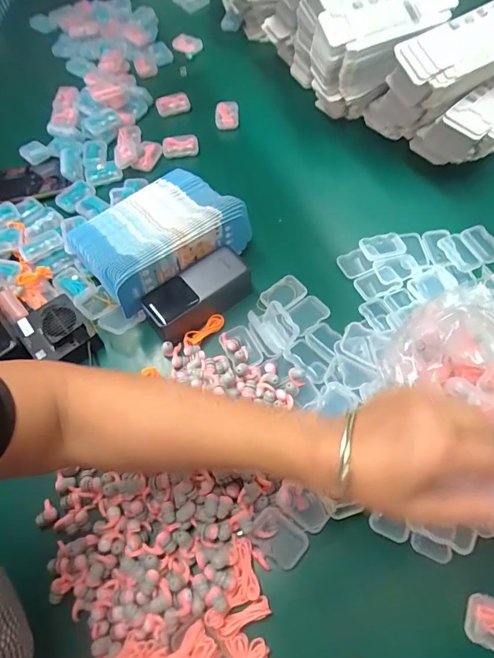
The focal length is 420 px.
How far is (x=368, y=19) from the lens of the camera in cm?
57.3

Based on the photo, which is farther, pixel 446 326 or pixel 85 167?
pixel 85 167

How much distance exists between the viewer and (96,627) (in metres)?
0.359

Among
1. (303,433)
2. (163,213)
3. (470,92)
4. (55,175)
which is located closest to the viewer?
(303,433)

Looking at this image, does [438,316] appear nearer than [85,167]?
Yes

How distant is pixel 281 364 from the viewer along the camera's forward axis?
50.6cm

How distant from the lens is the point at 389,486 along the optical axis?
9.93 inches

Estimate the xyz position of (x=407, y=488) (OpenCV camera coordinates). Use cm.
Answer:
(9.4, 9.4, 25.1)

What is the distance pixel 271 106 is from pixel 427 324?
53.2 cm

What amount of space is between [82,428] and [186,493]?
137mm

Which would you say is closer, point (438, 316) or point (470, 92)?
point (438, 316)

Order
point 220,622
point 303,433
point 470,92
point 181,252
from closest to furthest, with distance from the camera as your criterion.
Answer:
point 303,433 < point 220,622 < point 181,252 < point 470,92

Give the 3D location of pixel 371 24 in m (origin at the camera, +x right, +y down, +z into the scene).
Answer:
(0.165, -0.404, 0.570)

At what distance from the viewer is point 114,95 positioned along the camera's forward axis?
73.4 centimetres

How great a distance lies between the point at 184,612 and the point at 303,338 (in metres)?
0.293

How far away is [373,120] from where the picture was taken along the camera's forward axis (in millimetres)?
680

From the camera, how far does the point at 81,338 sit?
0.482 meters

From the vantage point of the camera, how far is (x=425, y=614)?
0.483 m

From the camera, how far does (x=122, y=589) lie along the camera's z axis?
0.369 meters

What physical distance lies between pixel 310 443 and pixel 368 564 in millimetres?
345

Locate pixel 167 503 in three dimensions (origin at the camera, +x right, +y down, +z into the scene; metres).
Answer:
(-0.074, 0.163, 0.393)

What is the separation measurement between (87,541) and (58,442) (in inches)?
6.17

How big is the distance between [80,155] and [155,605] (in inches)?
26.10
